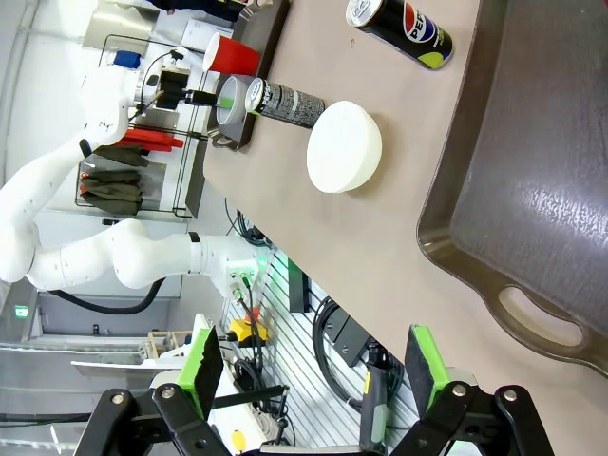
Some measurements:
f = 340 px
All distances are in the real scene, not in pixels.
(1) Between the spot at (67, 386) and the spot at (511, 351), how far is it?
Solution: around 430.4 centimeters
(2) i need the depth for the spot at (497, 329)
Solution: around 26.9 centimeters
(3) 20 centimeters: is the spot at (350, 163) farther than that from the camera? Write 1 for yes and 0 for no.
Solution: 1
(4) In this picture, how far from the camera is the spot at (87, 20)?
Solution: around 302.7 centimeters
